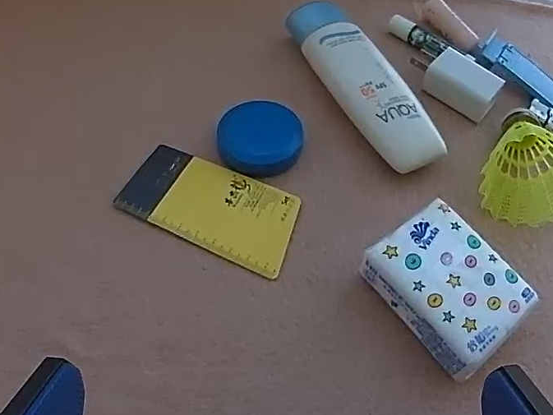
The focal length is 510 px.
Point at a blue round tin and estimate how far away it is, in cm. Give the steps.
Pixel: (260, 137)
Edge pixels: (215, 138), (305, 138)
Apparent size = 305 - 215 = 90 px
Actual size: about 5.0 cm
Depth = focal length * actual size / apparent size = 510 * 5.0 / 90 = 28.3 cm
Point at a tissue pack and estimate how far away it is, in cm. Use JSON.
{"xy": [452, 286], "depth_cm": 21.9}
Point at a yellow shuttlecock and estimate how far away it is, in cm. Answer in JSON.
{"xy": [531, 172], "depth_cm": 25.6}
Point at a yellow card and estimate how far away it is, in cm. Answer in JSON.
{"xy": [210, 208], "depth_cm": 26.8}
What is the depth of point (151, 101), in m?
0.31
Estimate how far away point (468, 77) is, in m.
0.31
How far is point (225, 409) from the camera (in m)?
0.21
